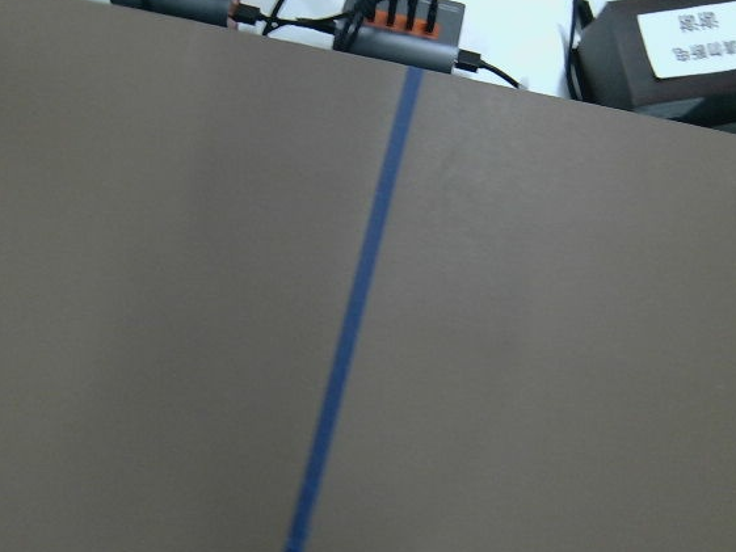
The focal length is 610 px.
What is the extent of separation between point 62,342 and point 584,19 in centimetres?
44.5

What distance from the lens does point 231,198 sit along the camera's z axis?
0.352 m

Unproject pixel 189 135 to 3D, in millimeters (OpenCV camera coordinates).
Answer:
(-106, -83, 358)

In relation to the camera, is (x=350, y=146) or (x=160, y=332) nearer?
(x=160, y=332)

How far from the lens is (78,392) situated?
0.326 meters

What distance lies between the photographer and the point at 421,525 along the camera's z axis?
1.067ft

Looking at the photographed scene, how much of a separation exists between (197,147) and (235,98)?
0.123 ft

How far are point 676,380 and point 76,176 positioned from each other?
0.363 meters

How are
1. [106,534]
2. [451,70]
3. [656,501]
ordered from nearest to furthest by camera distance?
[106,534]
[656,501]
[451,70]

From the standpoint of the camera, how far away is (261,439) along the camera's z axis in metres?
0.328

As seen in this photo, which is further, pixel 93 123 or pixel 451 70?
pixel 451 70

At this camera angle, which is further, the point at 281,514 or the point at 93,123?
the point at 93,123

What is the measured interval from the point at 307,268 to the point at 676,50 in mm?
293

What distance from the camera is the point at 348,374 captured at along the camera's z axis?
33.7 centimetres

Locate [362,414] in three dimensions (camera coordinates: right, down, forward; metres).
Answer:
(-0.003, 0.076, 0.334)

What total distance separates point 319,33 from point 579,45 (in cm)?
19.9

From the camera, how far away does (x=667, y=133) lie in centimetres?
36.9

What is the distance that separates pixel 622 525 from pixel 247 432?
0.209m

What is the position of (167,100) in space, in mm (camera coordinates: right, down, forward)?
(-120, -106, 361)

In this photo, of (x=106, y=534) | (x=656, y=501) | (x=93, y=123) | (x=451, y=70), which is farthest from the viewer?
(x=451, y=70)

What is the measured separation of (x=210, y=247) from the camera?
1.136 ft

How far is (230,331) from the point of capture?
338 mm

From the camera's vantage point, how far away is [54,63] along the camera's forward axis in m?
0.361
